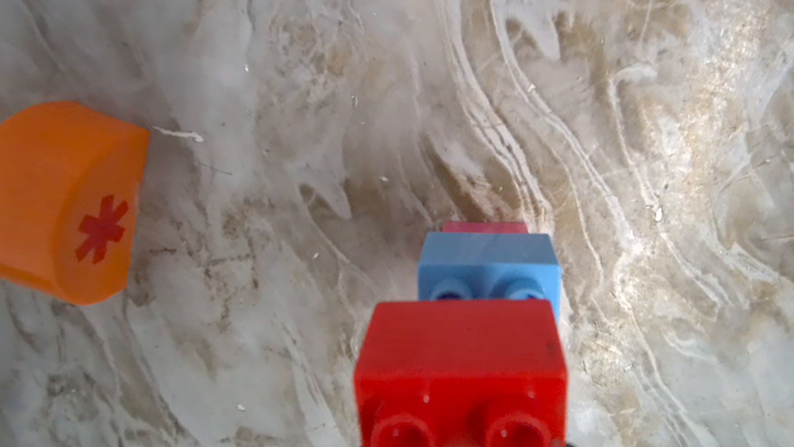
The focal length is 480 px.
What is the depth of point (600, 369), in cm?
19.7
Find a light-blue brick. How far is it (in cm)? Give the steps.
Position in the image: (487, 265)
Edge pixels: (421, 255), (561, 273)
Apparent size = sqrt((561 - 421)^2 + (273 - 255)^2) = 141 px
True size ≈ 3.1 cm
Depth = focal length * true size / apparent size = 480 * 3.1 / 141 = 10.6 cm
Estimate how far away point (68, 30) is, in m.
0.169
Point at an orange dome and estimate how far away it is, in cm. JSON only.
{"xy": [48, 201], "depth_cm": 14.9}
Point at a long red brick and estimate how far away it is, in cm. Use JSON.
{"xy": [458, 370], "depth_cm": 6.9}
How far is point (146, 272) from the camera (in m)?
0.192
